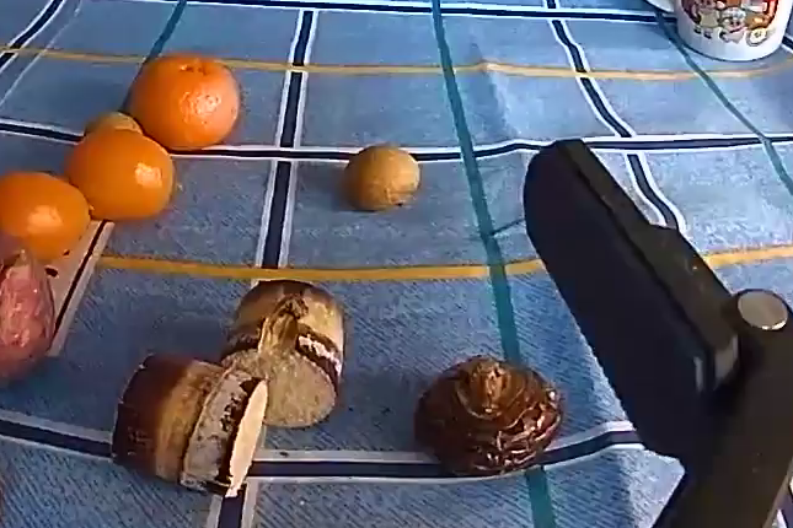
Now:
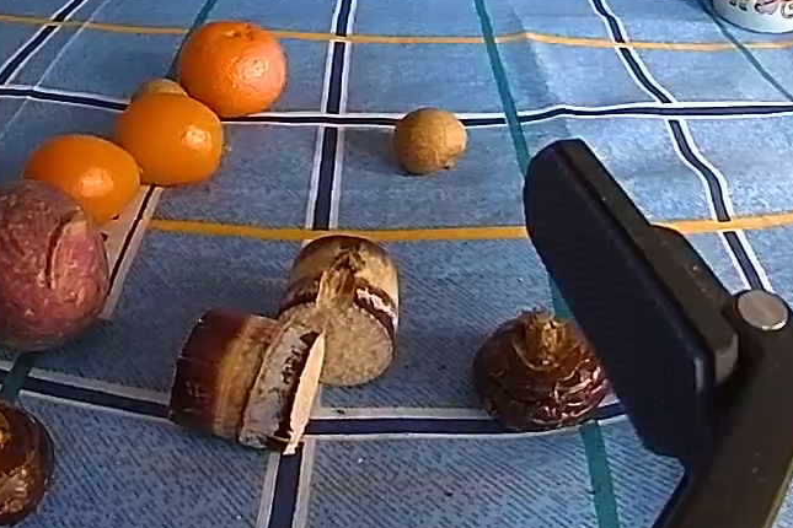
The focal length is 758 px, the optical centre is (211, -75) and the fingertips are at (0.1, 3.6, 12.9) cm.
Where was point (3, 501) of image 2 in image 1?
out of view
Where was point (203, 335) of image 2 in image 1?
[144, 381]
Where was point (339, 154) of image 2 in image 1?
[291, 190]
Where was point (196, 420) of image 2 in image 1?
[138, 463]
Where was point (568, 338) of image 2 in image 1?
[513, 386]
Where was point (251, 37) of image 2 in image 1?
[204, 71]
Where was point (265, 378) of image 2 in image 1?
[205, 424]
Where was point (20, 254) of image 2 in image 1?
out of view
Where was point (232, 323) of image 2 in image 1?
[174, 369]
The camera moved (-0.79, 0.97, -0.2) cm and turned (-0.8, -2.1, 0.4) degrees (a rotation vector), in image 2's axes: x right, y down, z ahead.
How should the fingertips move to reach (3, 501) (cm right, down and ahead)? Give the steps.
In image 1: out of view, so can't triangulate
Estimated depth ≈ 12.9 cm
Right of the camera ≈ -4.7 cm
Down from the camera ≈ 13.0 cm
Offset = (right, down, depth) − fingertips = (-4.7, 13.0, 12.9) − (0.1, 3.6, 12.9) = (-4.8, 9.4, 0.0) cm
Would closing now pinch that exact spot? no
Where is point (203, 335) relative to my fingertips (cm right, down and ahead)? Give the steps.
In image 1: (144, 381)
Lens distortion: too large to triangulate
Estimated depth ≈ 16.2 cm
Right of the camera ≈ -0.2 cm
Down from the camera ≈ 9.8 cm
Offset = (right, down, depth) − fingertips = (-0.2, 9.8, 16.2) − (0.1, 3.6, 12.9) = (-0.3, 6.2, 3.3) cm
Would closing now pinch that exact spot? no
